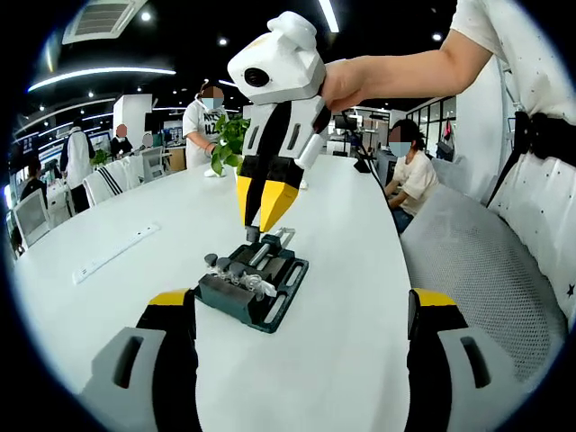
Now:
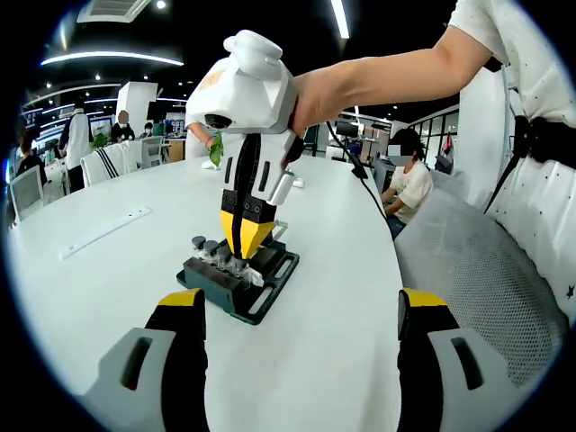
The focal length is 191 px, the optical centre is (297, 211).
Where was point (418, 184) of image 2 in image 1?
[420, 175]
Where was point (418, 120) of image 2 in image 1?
[415, 107]
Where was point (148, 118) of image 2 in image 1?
[146, 129]
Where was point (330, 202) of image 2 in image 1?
[335, 201]
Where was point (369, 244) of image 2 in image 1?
[376, 243]
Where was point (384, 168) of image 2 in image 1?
[386, 159]
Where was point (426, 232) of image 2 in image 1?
[430, 228]
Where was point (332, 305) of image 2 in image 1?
[343, 308]
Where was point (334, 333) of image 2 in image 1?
[346, 335]
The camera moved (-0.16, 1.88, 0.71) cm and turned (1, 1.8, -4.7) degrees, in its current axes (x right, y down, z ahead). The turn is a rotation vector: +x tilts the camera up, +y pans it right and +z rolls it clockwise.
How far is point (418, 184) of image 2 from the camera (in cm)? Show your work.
In image 1: (420, 175)
Lens distortion: too large to triangulate
Depth ≈ 97.2 cm
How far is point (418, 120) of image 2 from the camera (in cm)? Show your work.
In image 1: (415, 107)
Lens distortion: too large to triangulate
Depth ≈ 426.0 cm
